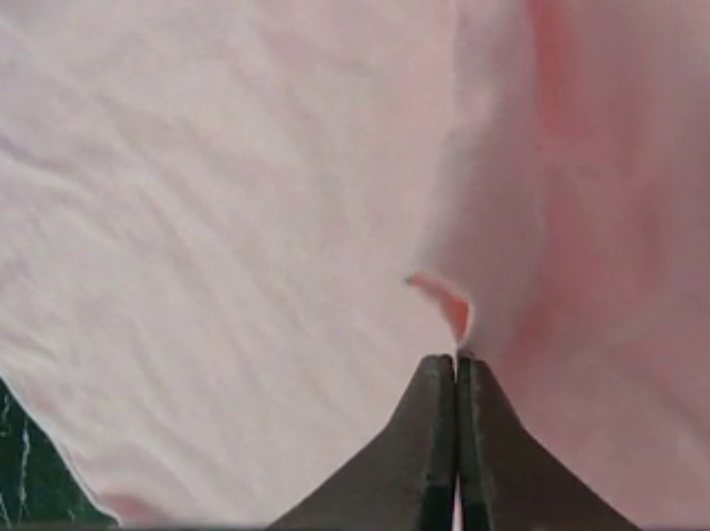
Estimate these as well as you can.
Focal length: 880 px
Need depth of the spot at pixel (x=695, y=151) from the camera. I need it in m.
0.163 metres.

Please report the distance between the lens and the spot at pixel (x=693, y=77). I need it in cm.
16.0 centimetres.

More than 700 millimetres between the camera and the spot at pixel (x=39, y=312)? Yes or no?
No.

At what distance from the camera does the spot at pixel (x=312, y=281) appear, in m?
0.237 metres.

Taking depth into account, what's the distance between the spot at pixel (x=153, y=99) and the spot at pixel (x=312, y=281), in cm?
7.0 centimetres.

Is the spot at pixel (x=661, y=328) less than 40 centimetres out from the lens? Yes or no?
Yes.

